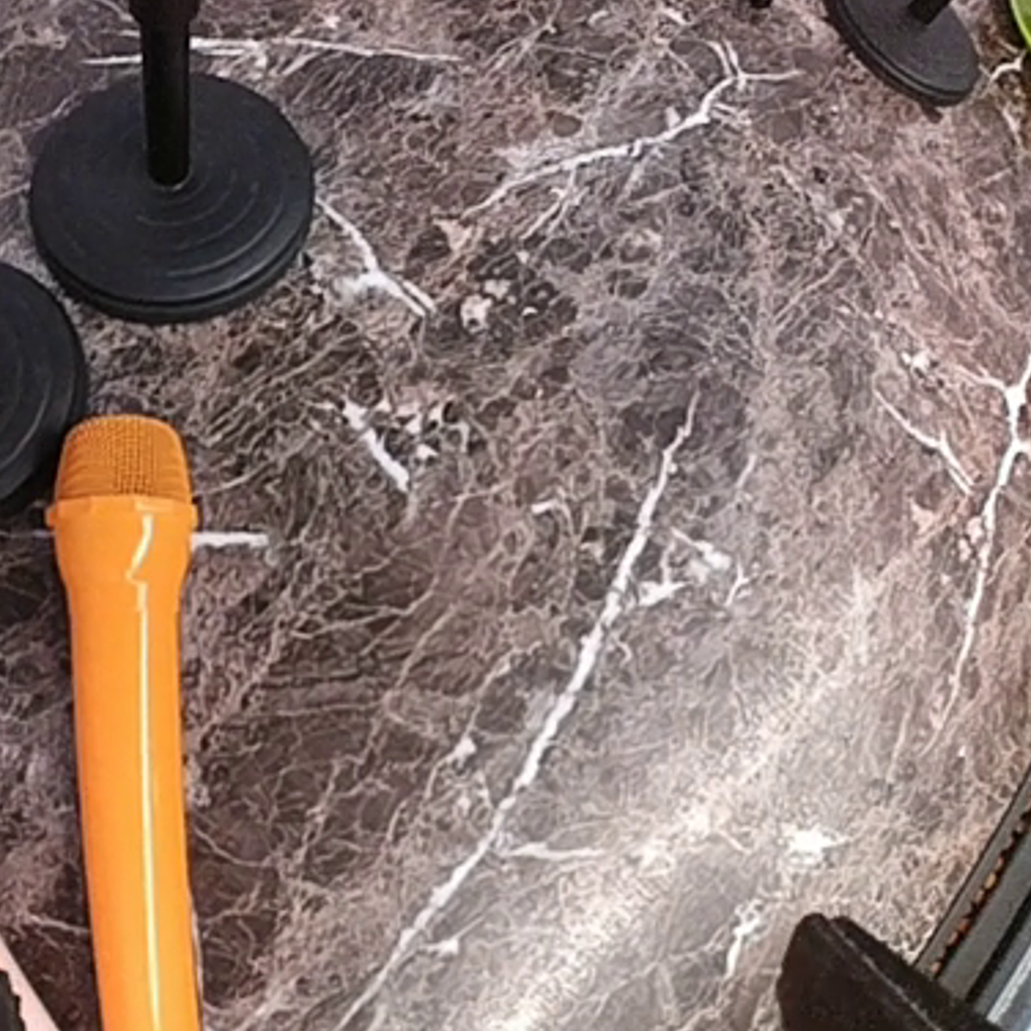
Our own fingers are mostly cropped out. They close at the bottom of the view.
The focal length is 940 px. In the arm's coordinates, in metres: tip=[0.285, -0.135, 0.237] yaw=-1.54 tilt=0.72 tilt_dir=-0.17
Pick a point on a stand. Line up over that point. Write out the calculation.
Stand: pixel (171, 209)
Going straight down, the gripper lands at: (288, 841)
Offset right in the image: about -0.049 m
Offset up in the image: about 0.227 m
Image right, in the arm's axes = (cos(yaw), sin(yaw)) = (cos(-1.54), sin(-1.54)) = (0.031, -1.000)
Image up, in the arm's axes = (-sin(yaw), cos(yaw)) = (1.000, 0.031)
Move = offset right * image right + offset up * image up = -0.049 * (0.031, -1.000) + 0.227 * (1.000, 0.031) = (0.225, 0.056) m
New position = tip + move = (0.285, -0.135) + (0.225, 0.056) = (0.510, -0.079) m
Distance to move = sqrt(0.225^2 + 0.056^2) = 0.232 m
Lined up before the move (within 0.02 m)? 0.232 >= 0.02, so no
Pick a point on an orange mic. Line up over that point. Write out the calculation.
Orange mic: pixel (122, 516)
Going straight down, the gripper lands at: (288, 841)
Offset right in the image: about -0.054 m
Offset up in the image: about 0.101 m
Image right, in the arm's axes = (cos(yaw), sin(yaw)) = (cos(-1.54), sin(-1.54)) = (0.031, -1.000)
Image up, in the arm's axes = (-sin(yaw), cos(yaw)) = (1.000, 0.031)
Move = offset right * image right + offset up * image up = -0.054 * (0.031, -1.000) + 0.101 * (1.000, 0.031) = (0.099, 0.057) m
New position = tip + move = (0.285, -0.135) + (0.099, 0.057) = (0.384, -0.078) m
Distance to move = sqrt(0.099^2 + 0.057^2) = 0.114 m
Lined up before the move (within 0.02 m)? 0.114 >= 0.02, so no
